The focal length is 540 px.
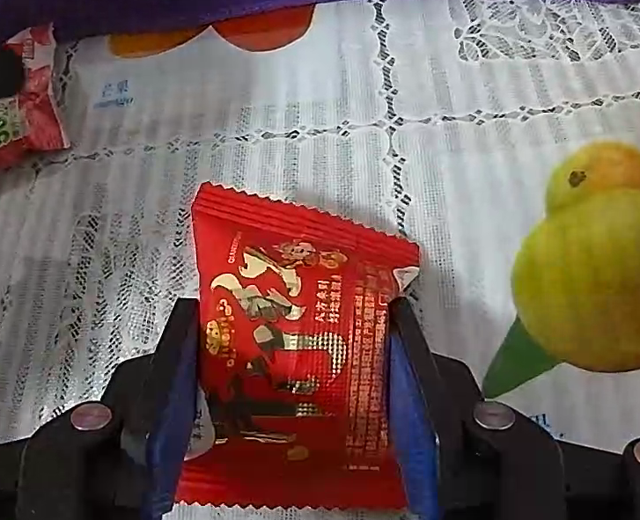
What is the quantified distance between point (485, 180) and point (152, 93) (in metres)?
0.12

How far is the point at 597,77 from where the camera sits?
14.8 centimetres

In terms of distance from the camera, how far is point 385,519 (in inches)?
4.37

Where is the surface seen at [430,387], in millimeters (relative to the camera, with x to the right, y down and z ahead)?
(19, 22, 89)

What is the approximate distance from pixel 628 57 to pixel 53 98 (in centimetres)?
20.2

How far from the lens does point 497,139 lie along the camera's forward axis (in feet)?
0.48

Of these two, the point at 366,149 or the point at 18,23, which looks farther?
the point at 18,23

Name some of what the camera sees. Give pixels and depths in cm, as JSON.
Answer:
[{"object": "red snack packet", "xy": [297, 352], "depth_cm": 10.8}, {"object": "fruit-print tablecloth", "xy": [459, 141], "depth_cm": 14.8}]

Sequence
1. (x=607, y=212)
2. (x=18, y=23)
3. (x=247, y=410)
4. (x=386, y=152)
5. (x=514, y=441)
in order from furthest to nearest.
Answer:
(x=18, y=23) → (x=386, y=152) → (x=607, y=212) → (x=247, y=410) → (x=514, y=441)

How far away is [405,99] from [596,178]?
0.202 feet

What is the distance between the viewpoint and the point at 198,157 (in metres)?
0.16

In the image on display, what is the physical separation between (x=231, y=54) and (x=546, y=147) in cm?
10.9

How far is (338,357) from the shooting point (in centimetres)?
10.9

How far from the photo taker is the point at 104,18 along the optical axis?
18.3 cm

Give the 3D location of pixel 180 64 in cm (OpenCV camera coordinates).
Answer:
(-4.9, -6.9, 17.9)

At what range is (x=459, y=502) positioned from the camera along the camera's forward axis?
0.231 feet

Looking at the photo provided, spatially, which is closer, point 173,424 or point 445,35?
point 173,424

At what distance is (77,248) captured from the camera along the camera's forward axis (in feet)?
0.51
